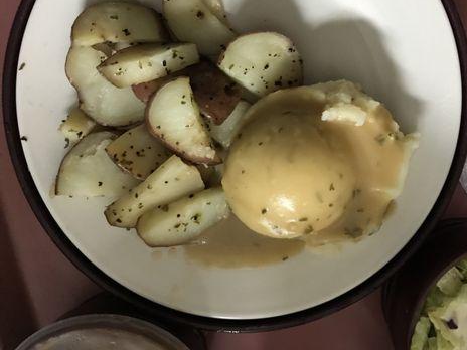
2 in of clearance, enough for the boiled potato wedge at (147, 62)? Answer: yes
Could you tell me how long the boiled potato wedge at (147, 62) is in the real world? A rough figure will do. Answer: Estimated 2 in.
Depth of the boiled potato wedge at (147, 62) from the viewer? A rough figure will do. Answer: Its depth is about 19 in.
